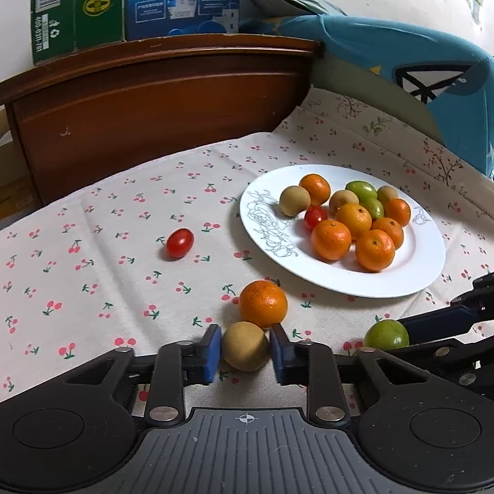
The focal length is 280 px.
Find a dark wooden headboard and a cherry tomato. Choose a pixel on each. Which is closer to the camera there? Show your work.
Dark wooden headboard: pixel (89, 115), depth ≈ 28.2 cm
Cherry tomato: pixel (180, 241), depth ≈ 21.9 cm
Depths: 21.9 < 28.2
Closer: cherry tomato
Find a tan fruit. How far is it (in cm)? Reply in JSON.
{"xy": [341, 198], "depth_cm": 25.6}
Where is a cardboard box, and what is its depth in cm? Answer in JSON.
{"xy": [208, 21], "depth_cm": 41.8}
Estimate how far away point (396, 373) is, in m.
0.080
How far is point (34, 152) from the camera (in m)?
0.267
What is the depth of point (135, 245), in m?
0.231
